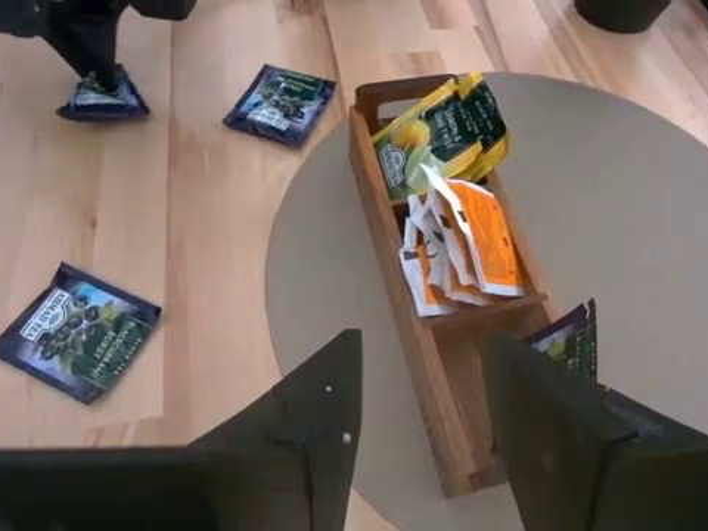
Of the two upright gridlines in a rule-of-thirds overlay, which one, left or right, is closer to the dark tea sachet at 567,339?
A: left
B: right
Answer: B: right
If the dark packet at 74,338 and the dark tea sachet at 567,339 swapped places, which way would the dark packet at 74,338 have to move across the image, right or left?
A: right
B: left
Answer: A: right
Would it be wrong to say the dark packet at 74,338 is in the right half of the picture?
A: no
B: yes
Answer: B: yes
